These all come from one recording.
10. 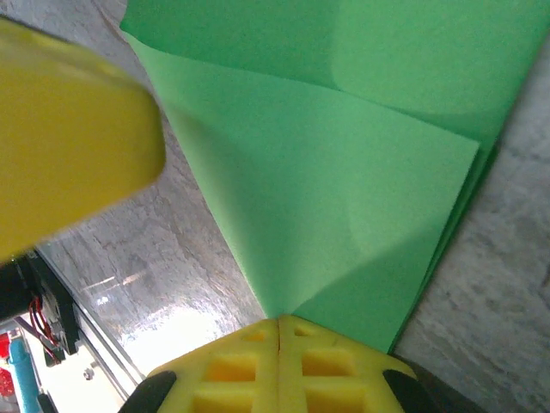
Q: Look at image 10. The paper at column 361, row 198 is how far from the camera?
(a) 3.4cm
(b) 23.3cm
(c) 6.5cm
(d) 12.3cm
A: c
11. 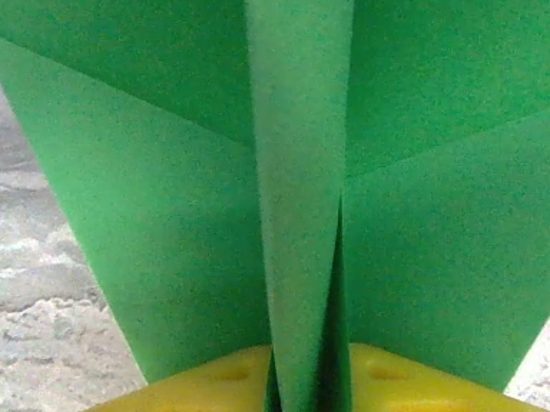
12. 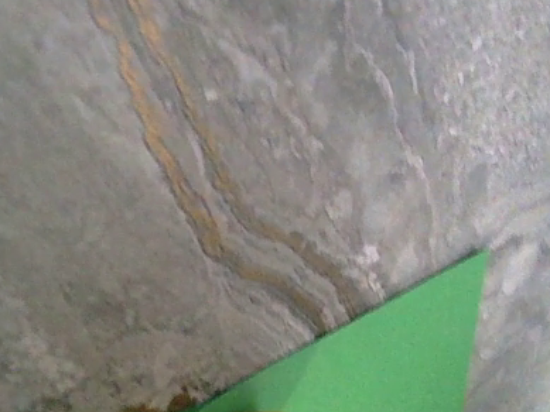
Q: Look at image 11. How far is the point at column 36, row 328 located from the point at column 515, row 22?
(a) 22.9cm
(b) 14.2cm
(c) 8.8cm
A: c
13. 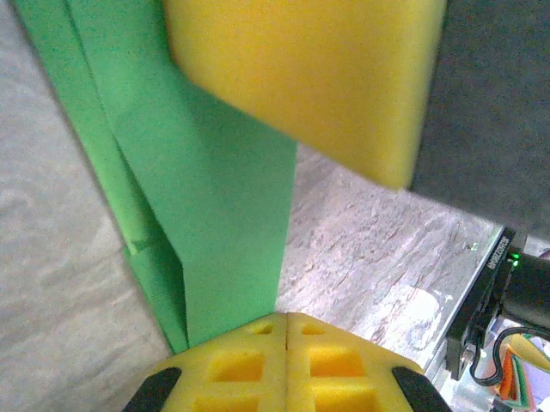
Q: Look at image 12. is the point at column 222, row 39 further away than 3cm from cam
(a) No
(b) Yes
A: b
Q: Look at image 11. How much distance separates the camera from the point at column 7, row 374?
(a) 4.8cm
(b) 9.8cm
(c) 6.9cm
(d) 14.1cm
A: b
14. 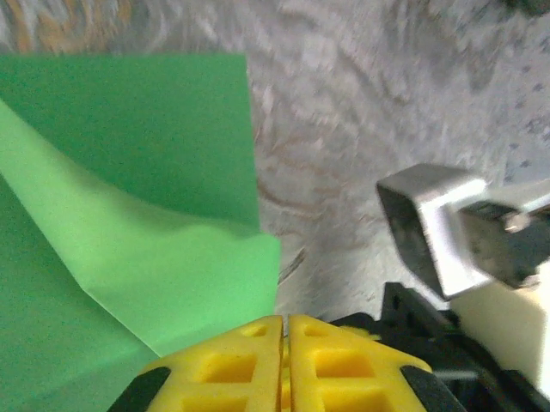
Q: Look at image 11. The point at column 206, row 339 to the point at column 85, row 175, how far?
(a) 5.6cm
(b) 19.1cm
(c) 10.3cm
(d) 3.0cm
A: d
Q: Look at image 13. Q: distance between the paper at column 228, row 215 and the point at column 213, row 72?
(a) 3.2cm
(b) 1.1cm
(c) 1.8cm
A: a
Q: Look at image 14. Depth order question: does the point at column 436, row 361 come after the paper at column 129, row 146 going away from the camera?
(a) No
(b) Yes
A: b
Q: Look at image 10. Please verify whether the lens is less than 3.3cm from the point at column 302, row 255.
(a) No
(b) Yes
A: a
